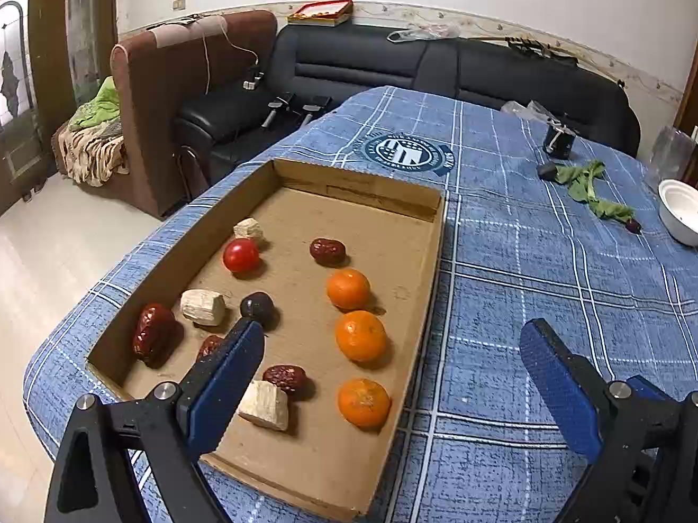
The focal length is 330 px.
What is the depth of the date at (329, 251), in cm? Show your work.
Actual span ≈ 3.2 cm
Edge pixels: (309, 251), (345, 251)
Apparent span = 345 - 309 = 36 px
Distance = focal length × actual span / apparent span = 330 × 3.2 / 36 = 29.3 cm
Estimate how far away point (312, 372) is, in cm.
20.4
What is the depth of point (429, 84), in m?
1.318
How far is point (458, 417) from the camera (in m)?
0.190
